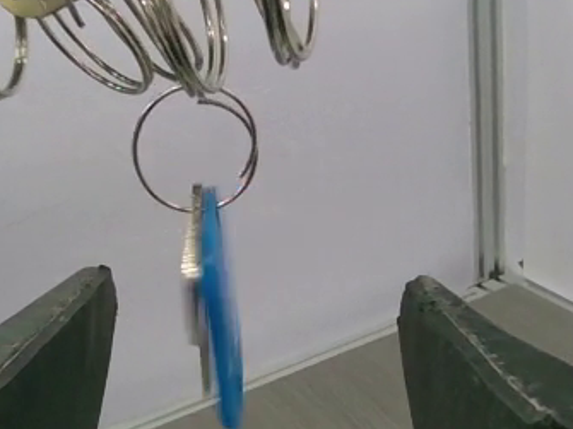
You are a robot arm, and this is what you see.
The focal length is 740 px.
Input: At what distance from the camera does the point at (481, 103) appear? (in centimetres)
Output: About 94 cm.
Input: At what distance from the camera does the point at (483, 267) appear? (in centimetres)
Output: About 102 cm.
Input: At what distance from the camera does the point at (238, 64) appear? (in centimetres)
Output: About 78 cm.
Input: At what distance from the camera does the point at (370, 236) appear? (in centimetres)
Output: About 93 cm.
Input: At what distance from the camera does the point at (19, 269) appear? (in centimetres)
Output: About 74 cm.
